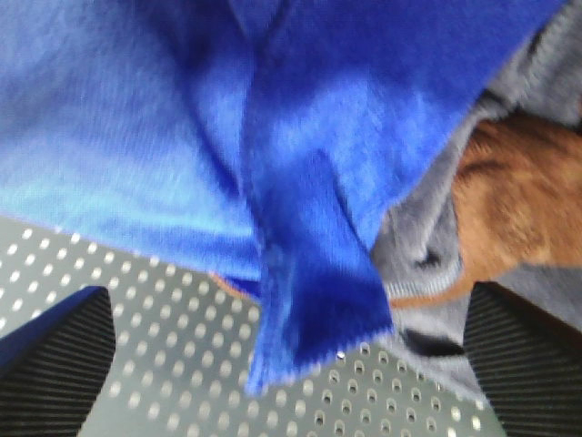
The fingertips would come level with the brown cloth at (527, 209) after a forward move of 3.7 centimetres.
The distance separating the grey perforated basket at (183, 364) from the fingertips is 12.1 centimetres.
Judging by the wrist camera, the tool tip reaches alignment with the deep blue towel at (228, 137) by moving up.
The forward offset of the grey cloth at (427, 246) from the gripper's fingertips along the approach axis is 5.2 centimetres.
Compared with the fingertips, the brown cloth at (527, 209) sits off to the side by 8.0 centimetres to the right.
